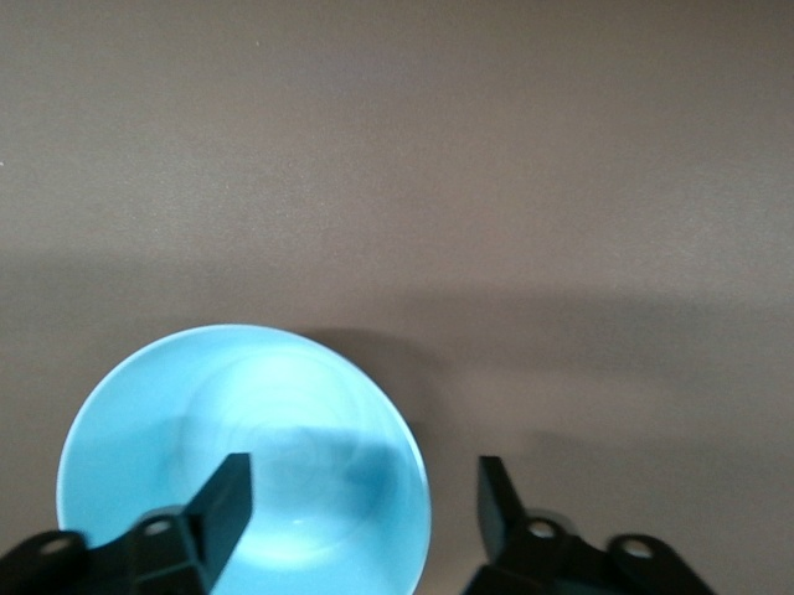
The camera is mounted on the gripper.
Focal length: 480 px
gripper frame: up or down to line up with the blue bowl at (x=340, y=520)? It's down.
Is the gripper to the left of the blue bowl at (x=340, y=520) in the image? no
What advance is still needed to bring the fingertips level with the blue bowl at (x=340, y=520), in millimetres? Close to 27 mm.
